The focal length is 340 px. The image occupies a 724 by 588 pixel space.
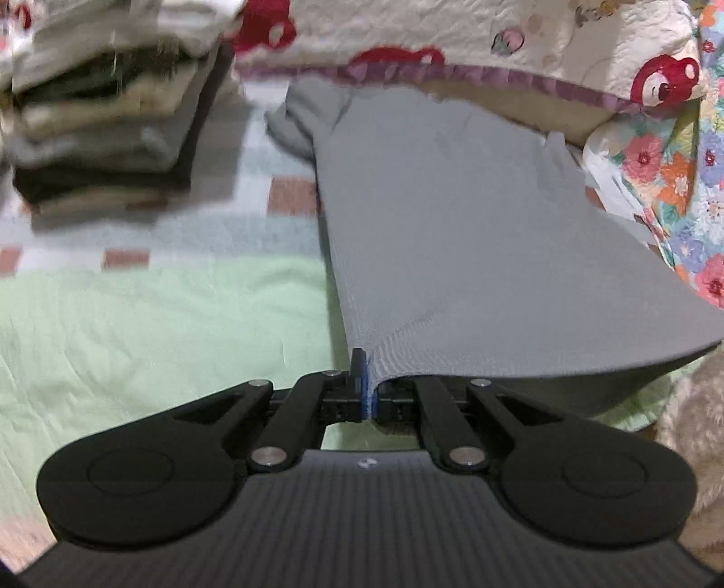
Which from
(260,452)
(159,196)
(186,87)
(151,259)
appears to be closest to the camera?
(260,452)

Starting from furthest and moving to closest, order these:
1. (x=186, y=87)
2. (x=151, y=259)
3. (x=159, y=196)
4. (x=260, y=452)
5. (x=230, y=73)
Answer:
(x=230, y=73)
(x=159, y=196)
(x=151, y=259)
(x=186, y=87)
(x=260, y=452)

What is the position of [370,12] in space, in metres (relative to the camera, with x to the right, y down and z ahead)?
(0.012, -0.498, 0.481)

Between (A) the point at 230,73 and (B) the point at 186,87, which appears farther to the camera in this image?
(A) the point at 230,73

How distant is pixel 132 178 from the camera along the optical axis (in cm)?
33.3

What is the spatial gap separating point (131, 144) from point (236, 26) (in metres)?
0.399

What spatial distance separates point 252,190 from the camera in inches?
16.67

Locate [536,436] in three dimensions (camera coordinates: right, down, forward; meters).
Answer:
(0.037, 0.033, 0.060)

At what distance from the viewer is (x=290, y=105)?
0.462m

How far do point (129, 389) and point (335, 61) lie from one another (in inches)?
25.70

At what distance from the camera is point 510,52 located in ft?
1.726

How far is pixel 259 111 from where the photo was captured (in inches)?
20.29

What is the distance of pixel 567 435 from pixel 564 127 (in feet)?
2.864

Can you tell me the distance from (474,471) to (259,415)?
5.5cm

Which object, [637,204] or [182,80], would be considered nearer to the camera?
[182,80]

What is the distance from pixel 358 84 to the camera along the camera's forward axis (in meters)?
0.618

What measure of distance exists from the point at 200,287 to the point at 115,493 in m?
0.321

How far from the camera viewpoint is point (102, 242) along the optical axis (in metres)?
0.340

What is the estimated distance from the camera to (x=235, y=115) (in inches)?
19.66

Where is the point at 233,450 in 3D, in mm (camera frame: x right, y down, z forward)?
(-29, 38, 64)

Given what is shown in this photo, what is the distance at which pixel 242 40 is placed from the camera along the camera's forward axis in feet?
1.690

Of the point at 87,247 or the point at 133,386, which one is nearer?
the point at 133,386

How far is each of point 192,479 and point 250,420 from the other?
1.05 inches
